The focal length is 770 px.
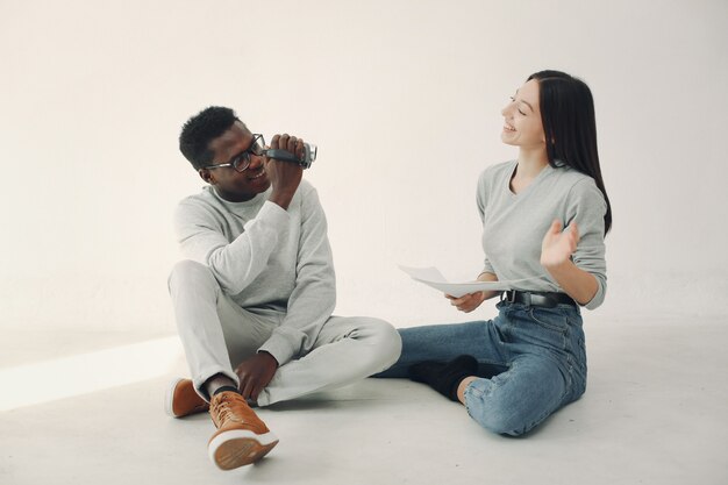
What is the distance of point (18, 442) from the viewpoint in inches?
75.6

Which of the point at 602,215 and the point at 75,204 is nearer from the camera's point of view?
the point at 602,215

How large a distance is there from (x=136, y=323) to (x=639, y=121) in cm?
276

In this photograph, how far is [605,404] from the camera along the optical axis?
2195mm

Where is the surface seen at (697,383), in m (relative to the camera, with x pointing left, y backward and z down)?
(-1.05, -2.43, 0.44)

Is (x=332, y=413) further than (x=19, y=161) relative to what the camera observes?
No

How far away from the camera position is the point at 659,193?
395 centimetres

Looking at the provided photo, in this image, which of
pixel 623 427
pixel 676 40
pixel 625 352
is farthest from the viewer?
pixel 676 40

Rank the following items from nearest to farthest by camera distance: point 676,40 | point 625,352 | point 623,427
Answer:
point 623,427 < point 625,352 < point 676,40

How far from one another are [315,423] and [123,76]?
104 inches

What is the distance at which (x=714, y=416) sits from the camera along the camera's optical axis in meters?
2.08

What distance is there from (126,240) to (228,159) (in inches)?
79.7

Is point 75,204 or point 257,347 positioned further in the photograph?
point 75,204

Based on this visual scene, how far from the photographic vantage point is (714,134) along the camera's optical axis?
3914 millimetres

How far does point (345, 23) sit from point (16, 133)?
1812 mm

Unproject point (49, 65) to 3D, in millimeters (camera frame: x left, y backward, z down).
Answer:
(1631, -4016, -917)

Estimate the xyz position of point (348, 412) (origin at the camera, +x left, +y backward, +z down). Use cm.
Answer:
(4, -212, 47)

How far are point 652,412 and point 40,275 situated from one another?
10.4ft

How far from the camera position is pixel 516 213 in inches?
85.6

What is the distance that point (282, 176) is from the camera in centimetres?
216

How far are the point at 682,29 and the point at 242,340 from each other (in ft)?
9.60

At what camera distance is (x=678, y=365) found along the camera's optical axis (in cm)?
268

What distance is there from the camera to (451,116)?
398cm
